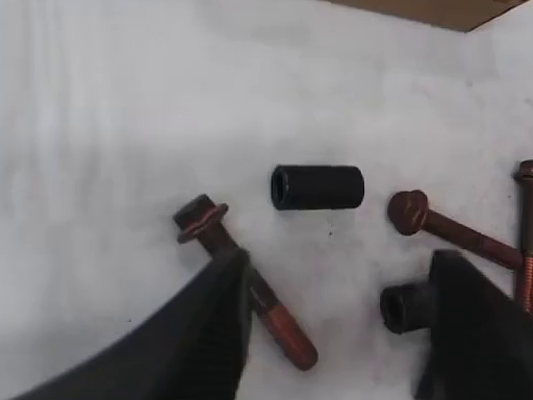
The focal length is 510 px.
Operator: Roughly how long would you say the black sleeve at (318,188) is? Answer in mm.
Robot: 37 mm
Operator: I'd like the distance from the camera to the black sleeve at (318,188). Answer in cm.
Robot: 19.7 cm
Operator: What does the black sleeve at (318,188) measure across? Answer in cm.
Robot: 1.7 cm
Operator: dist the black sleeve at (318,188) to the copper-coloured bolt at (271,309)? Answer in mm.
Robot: 48 mm
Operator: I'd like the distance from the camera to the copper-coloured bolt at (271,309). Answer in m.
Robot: 0.187 m
